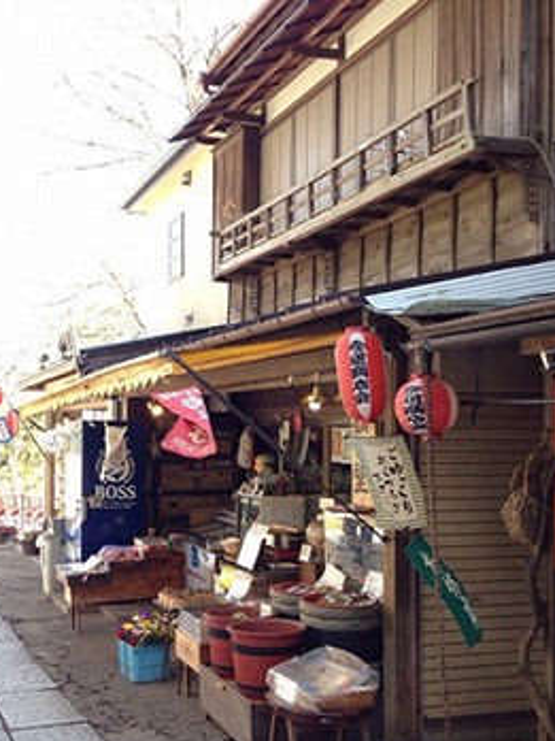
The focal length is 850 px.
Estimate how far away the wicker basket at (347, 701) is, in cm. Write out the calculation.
Edge pixels: (318, 703), (375, 700)
Physical size ~ 38.3 cm
Apparent size = sqrt((375 - 318)**2 + (703 - 700)**2) = 57 px
Depth = focal length * physical size / apparent size = 850 * 38.3 / 57 = 571.1 cm
